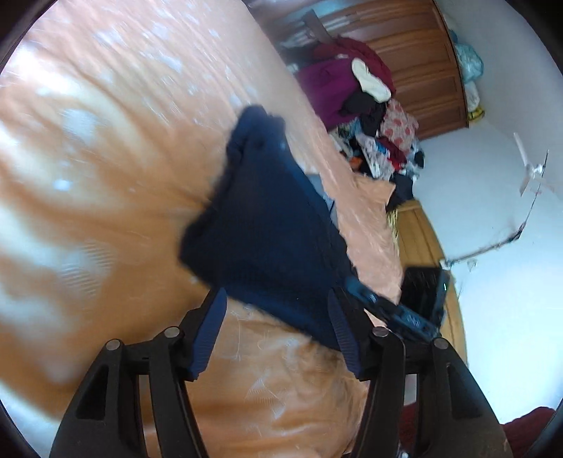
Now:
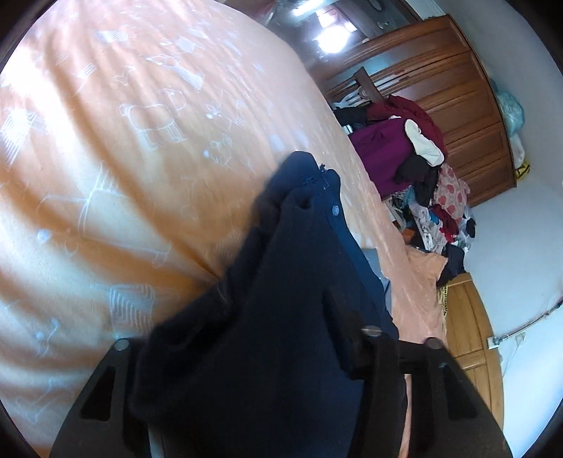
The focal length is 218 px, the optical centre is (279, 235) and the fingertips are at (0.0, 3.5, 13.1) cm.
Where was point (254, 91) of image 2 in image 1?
[216, 61]
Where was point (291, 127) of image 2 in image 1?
[244, 83]
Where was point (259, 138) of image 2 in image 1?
[223, 101]
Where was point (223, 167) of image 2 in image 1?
[206, 128]
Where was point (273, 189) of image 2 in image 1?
[237, 138]
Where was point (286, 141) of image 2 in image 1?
[242, 98]
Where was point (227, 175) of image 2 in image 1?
[208, 133]
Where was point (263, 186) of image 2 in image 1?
[230, 136]
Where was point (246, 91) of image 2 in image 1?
[210, 63]
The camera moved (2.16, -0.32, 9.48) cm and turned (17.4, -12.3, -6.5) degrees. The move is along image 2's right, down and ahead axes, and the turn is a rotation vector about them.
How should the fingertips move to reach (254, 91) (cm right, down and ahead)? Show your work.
Match in image 1: (216, 61)
Lens distortion: too large to triangulate
Estimated depth ≈ 24.2 cm
Right of the camera ≈ -3.2 cm
Down from the camera ≈ -19.0 cm
From the fingertips = (right, down, depth) − fingertips = (-3.2, -19.0, 24.2) − (0.0, 3.5, 13.1) = (-3.2, -22.5, 11.1) cm
Between the fingers? no
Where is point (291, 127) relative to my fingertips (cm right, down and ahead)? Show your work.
Match in image 1: (244, 83)
Lens distortion: too large to triangulate
Estimated depth ≈ 30.5 cm
Right of the camera ≈ 1.9 cm
Down from the camera ≈ -16.7 cm
From the fingertips = (right, down, depth) − fingertips = (1.9, -16.7, 30.5) − (0.0, 3.5, 13.1) = (1.9, -20.2, 17.4) cm
Between the fingers? no
